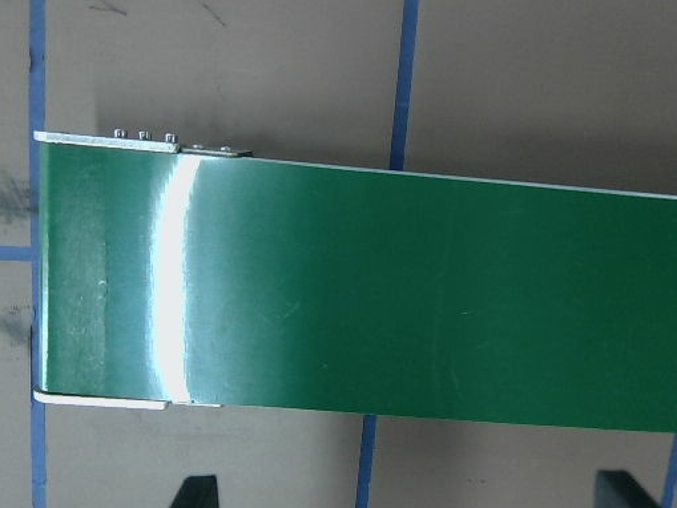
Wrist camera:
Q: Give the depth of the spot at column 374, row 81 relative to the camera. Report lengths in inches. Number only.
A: 16.5
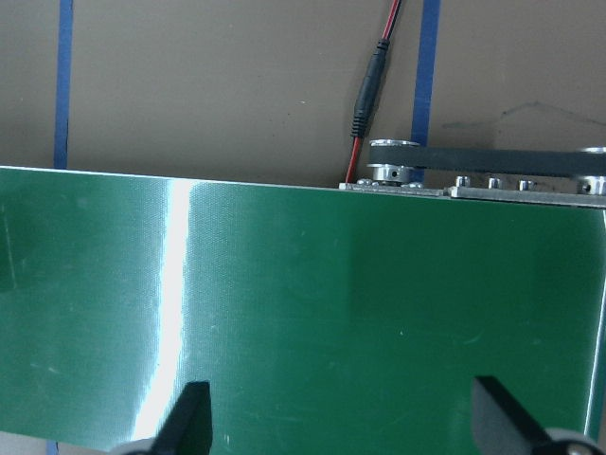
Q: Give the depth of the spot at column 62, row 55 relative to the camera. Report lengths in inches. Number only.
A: 11.8
